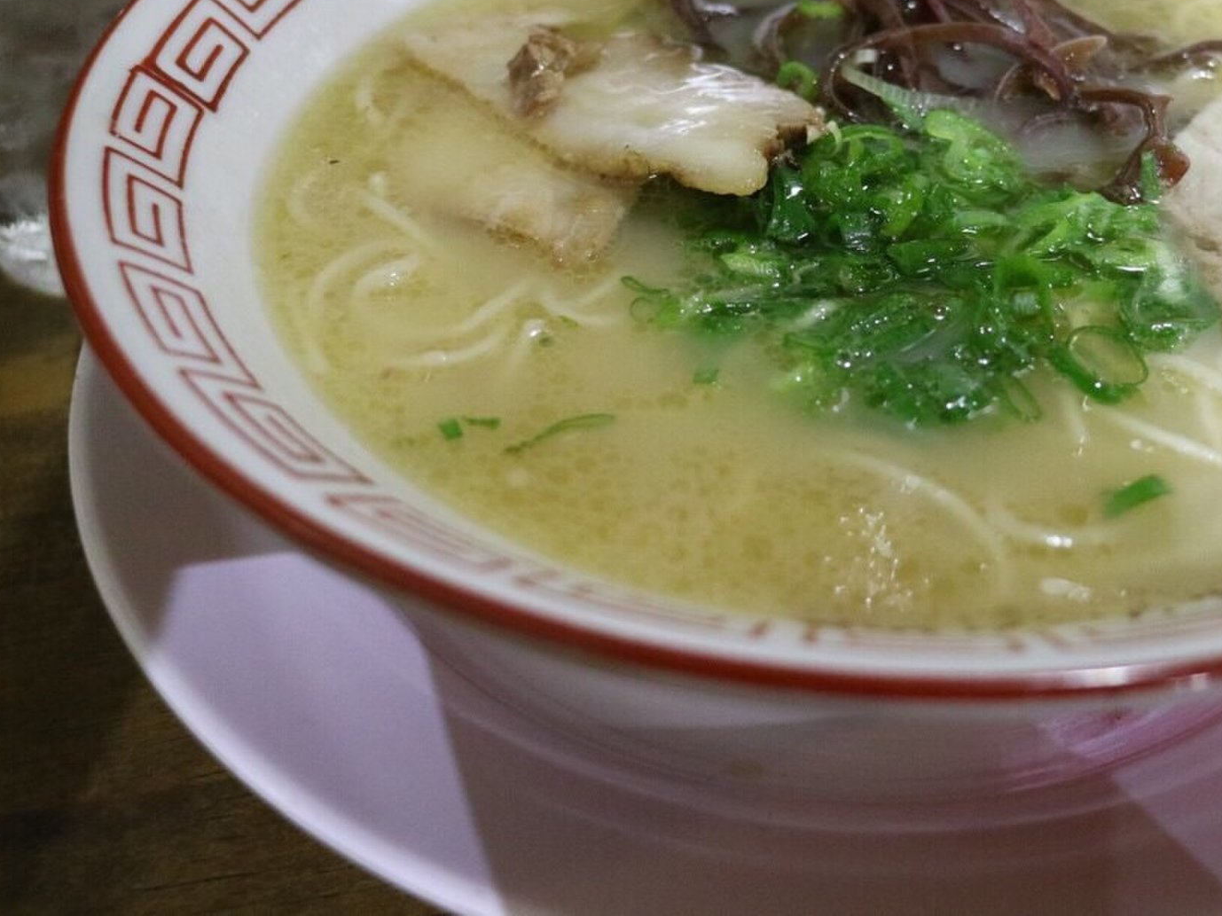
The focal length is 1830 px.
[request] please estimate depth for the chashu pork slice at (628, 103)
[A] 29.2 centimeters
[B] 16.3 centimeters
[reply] A
